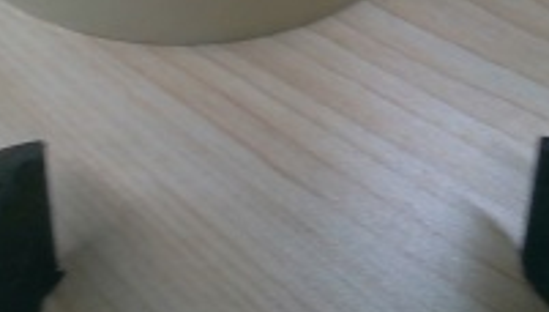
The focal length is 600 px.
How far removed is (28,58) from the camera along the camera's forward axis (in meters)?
0.117

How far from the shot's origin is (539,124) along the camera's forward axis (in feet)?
0.382

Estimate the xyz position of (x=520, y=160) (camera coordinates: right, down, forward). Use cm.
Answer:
(4.5, 0.1, 11.3)

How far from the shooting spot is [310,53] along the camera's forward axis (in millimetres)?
121

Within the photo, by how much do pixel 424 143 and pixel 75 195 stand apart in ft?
0.213

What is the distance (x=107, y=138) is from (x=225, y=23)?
32 millimetres

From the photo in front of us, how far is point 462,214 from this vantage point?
107 mm

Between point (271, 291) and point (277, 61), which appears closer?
point (271, 291)

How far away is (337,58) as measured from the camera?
12.1 centimetres

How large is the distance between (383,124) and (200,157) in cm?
3.5

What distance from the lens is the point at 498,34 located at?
4.96 inches

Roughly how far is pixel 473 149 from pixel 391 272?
0.097ft

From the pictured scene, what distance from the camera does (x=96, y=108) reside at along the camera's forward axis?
113 mm

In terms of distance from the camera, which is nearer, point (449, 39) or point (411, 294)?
point (411, 294)

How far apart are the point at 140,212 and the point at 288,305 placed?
1.18 inches

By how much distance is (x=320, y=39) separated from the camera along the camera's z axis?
123 mm

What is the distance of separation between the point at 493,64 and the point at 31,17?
0.096 m

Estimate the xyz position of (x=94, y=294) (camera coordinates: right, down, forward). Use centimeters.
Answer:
(-3.0, 2.3, 9.7)

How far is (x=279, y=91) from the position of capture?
0.117m

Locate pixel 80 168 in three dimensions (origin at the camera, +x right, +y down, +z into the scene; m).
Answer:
(-0.036, 0.002, 0.107)
